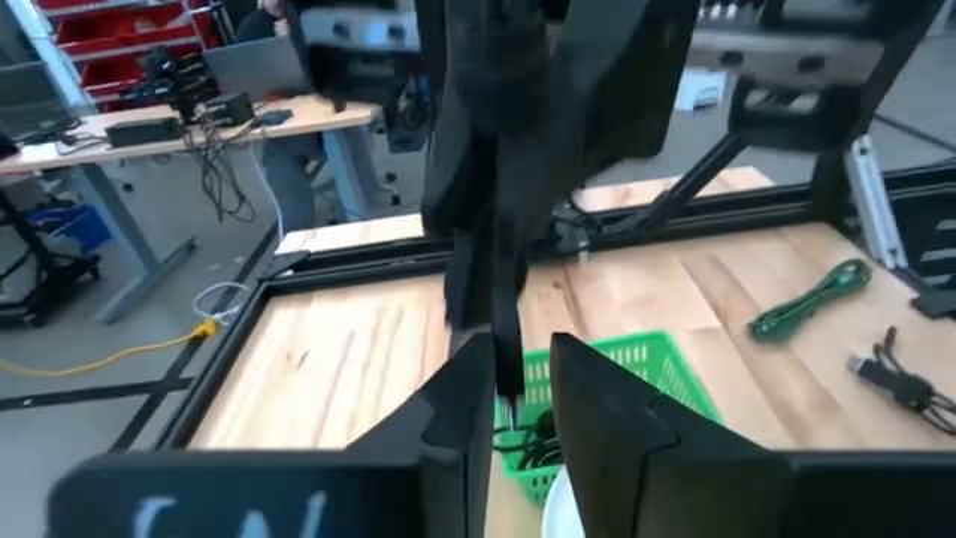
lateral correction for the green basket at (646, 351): right
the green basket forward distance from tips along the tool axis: 10.6 inches
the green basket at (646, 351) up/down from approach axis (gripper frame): down by 5.8 inches
